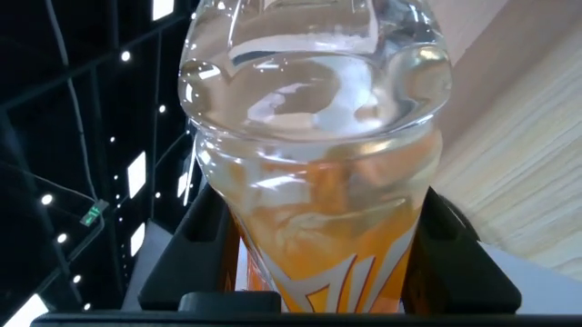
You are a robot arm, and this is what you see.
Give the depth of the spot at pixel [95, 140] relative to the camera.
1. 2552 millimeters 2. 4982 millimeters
1

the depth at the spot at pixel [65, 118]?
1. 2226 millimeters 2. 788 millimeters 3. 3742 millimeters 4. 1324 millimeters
1

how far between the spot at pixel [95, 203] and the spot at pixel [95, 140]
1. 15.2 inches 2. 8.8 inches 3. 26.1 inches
3

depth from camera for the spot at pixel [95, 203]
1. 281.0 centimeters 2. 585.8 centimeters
1

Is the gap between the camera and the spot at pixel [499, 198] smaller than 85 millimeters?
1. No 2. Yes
1

